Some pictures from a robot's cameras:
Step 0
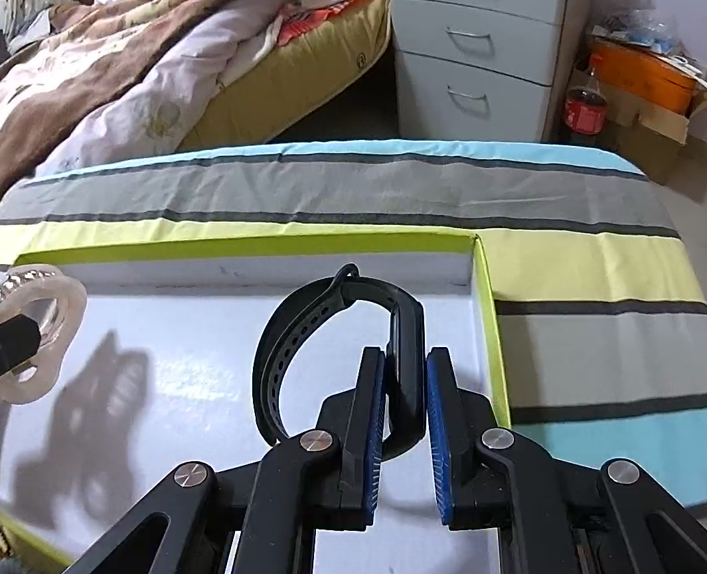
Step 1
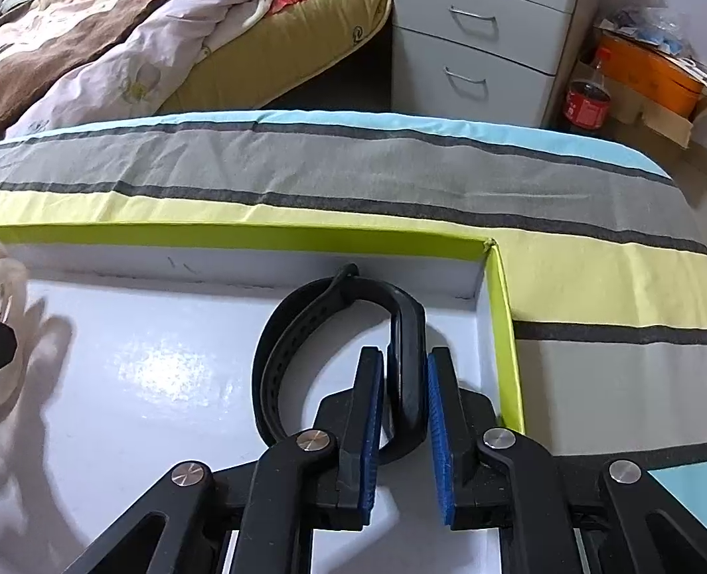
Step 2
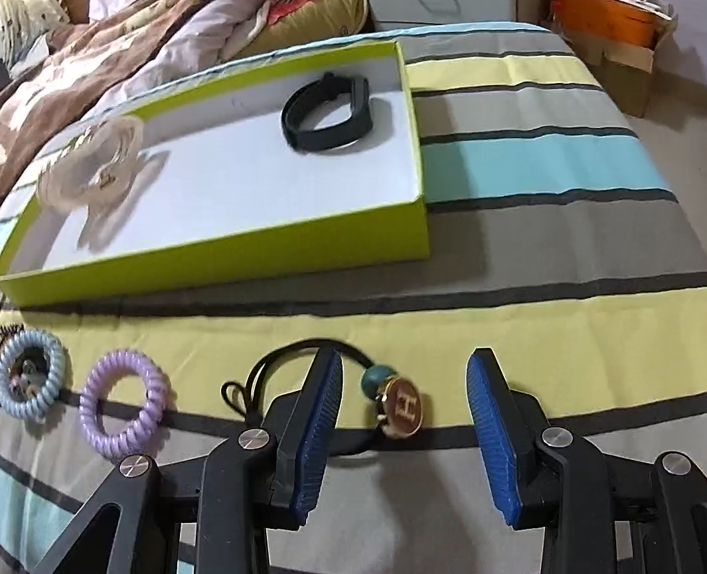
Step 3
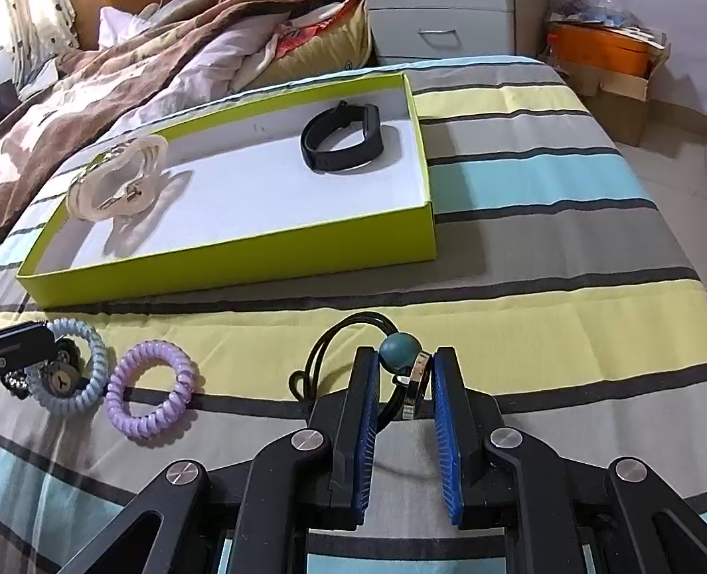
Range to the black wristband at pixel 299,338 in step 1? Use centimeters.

Depth: 13.3 centimeters.

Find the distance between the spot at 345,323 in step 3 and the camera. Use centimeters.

Roughly 17.4 centimeters.

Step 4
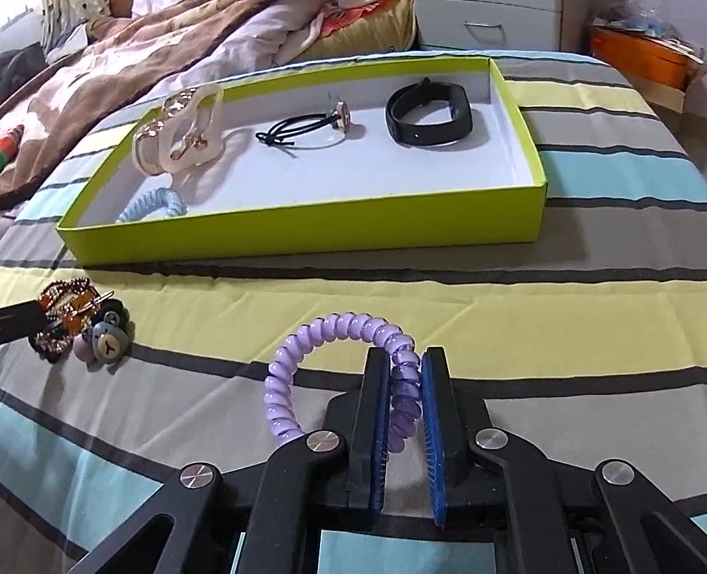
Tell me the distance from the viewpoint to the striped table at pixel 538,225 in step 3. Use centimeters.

That's 18.5 centimeters.

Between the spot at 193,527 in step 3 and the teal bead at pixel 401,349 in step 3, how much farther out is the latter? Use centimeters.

6.3 centimeters, approximately.

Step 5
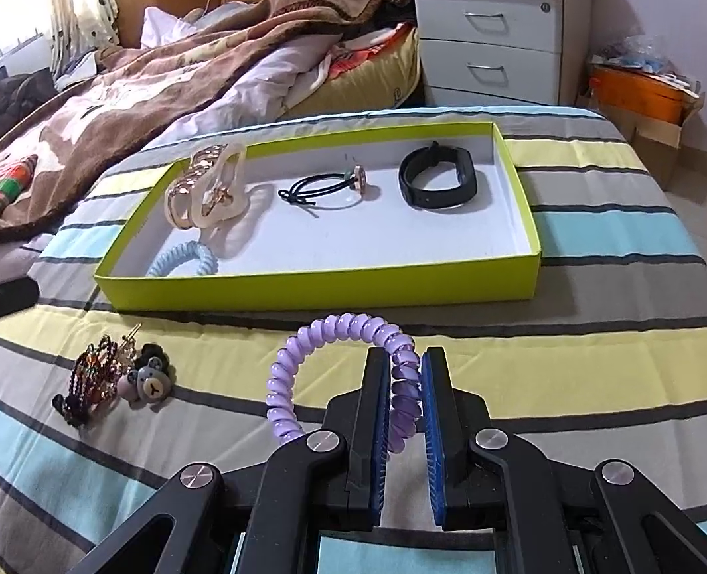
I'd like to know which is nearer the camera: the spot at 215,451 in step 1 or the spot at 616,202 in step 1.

The spot at 215,451 in step 1 is closer.

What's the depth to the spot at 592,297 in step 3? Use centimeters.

The camera is 15.2 centimeters from the spot at 592,297 in step 3.

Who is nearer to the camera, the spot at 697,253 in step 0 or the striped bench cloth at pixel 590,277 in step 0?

The closer one is the striped bench cloth at pixel 590,277 in step 0.

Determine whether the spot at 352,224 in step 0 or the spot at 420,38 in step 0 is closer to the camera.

Going with the spot at 352,224 in step 0.

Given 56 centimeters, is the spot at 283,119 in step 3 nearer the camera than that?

Yep

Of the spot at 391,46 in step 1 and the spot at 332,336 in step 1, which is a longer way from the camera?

The spot at 391,46 in step 1 is more distant.

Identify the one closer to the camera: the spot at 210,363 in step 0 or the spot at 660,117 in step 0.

It's the spot at 210,363 in step 0.

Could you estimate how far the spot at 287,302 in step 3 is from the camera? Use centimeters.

I'd say 18.9 centimeters.

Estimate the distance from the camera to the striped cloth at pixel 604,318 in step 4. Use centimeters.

14.3 centimeters, roughly.

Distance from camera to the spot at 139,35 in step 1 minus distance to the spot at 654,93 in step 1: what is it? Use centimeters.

Close to -24.0 centimeters.

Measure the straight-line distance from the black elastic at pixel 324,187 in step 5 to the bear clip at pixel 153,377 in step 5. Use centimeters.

Close to 18.7 centimeters.

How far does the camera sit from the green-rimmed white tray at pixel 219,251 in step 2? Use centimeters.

Estimated at 15.7 centimeters.

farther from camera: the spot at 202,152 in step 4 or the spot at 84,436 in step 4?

That's the spot at 202,152 in step 4.

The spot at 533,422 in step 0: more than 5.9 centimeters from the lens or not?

Yep

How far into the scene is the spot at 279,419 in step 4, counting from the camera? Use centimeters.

Approximately 12.6 centimeters.

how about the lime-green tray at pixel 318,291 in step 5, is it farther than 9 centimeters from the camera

Yep

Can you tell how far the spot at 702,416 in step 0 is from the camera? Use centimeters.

12.6 centimeters, roughly.

